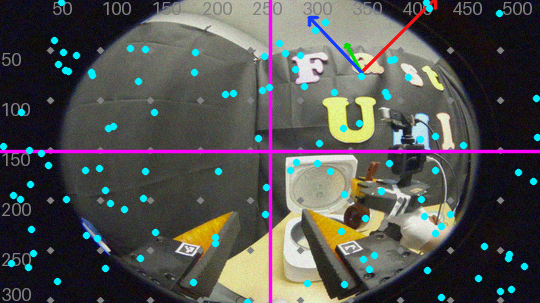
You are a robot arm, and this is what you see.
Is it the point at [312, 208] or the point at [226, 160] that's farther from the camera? The point at [226, 160]
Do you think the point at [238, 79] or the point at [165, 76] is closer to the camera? The point at [165, 76]
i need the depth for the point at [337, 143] 848 mm
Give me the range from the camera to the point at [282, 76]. 1019 mm
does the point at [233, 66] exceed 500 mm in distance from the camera Yes
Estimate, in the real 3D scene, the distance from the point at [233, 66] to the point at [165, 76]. 584 mm
